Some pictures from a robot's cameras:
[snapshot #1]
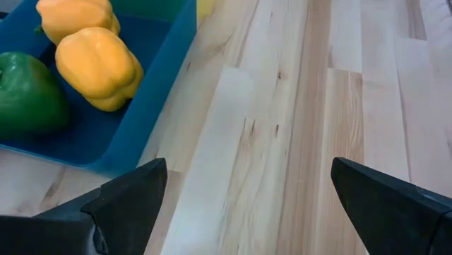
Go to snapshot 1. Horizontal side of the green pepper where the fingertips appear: right
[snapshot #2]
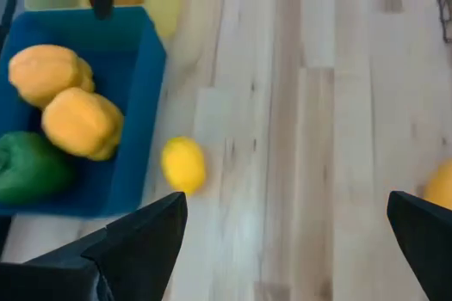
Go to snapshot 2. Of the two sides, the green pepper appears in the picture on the left.
